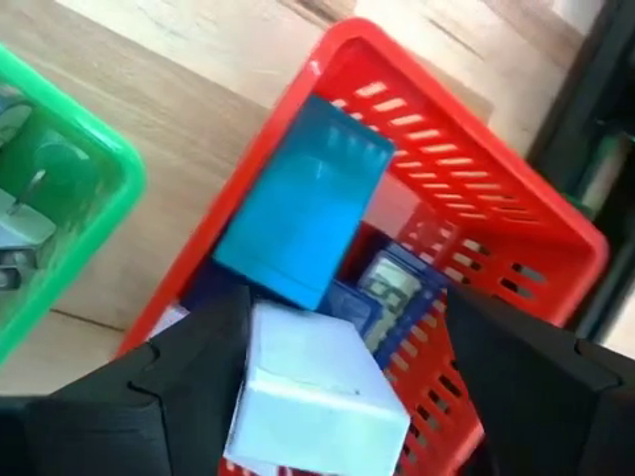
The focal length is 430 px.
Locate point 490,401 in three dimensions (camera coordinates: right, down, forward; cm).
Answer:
(3.5, 3.3, 8.6)

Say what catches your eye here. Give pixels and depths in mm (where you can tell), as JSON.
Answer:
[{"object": "red tray", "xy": [479, 173], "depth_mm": 135}, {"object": "white block", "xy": [314, 389], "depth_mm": 81}, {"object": "teal block", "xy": [308, 198], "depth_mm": 130}, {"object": "green tray", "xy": [97, 173]}]

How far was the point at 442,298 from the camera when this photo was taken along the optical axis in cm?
17.2

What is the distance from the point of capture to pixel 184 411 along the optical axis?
6.7cm

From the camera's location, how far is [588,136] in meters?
0.178

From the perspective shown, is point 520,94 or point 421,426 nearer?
point 421,426

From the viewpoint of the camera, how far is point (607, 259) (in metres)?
0.200

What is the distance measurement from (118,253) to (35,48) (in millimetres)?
70

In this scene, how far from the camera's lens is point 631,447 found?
5.3 centimetres

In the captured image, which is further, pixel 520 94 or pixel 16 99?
pixel 520 94

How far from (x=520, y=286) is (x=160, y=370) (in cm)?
13.4

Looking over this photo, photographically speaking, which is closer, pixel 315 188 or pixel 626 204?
pixel 315 188

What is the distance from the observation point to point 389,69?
0.107 meters

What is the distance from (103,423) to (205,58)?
13.0 cm

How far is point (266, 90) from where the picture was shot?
0.154 meters

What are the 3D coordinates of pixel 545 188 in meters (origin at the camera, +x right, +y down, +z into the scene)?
(0.067, -0.014, 0.125)

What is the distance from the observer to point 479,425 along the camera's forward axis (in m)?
0.144

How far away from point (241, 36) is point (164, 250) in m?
0.080
